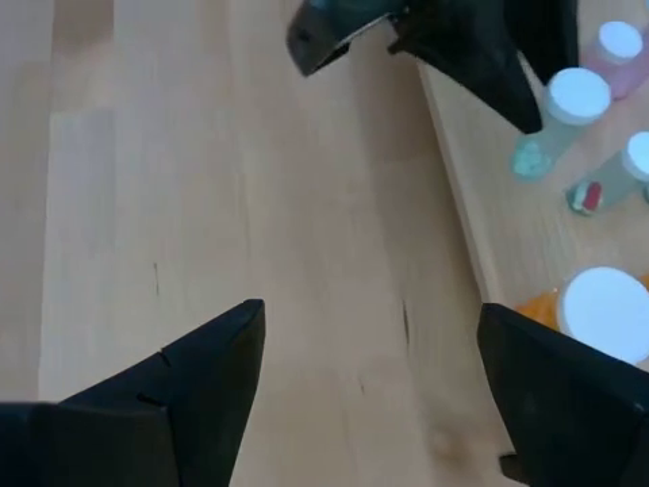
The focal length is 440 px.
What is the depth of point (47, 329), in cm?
28.3
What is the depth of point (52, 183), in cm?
31.4
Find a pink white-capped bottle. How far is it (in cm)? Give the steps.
Location: (614, 49)
Edges: (595, 37), (629, 61)
Size in pixels = sqrt((629 - 595)^2 + (61 - 37)^2) = 42 px
Physical size: about 2.3 cm
Distance = focal length * physical size / size in pixels = 440 * 2.3 / 42 = 24.1 cm
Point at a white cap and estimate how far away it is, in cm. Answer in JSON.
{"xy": [607, 309], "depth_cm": 19.8}
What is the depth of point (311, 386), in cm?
28.4
